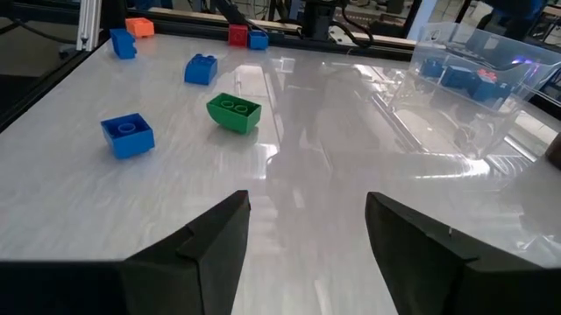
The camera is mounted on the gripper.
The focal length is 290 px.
How deep is the hollow-side-up blue block near (121,38) relative to the fingertips, in the gripper's pointing direction?
[A] 0.583 meters
[B] 0.093 meters
[C] 0.171 meters
[D] 0.316 meters
[D]
What depth does the camera see the green block near (234,113) at?
[A] 0.058 meters
[B] 0.099 meters
[C] 0.282 meters
[D] 0.167 meters
[C]
To aim at the hollow-side-up blue block near (121,38), where should the TCP go, across and up or down?
[A] 0.223 meters to the left; 0.071 meters down
[B] 0.223 meters to the left; 0.071 meters up
[C] 0.223 meters to the right; 0.071 meters up
[D] 0.223 meters to the right; 0.071 meters down
[B]
Give the lateral move that would center the gripper on the green block near (234,113).
[A] 0.055 meters to the right
[B] 0.055 meters to the left
[B]
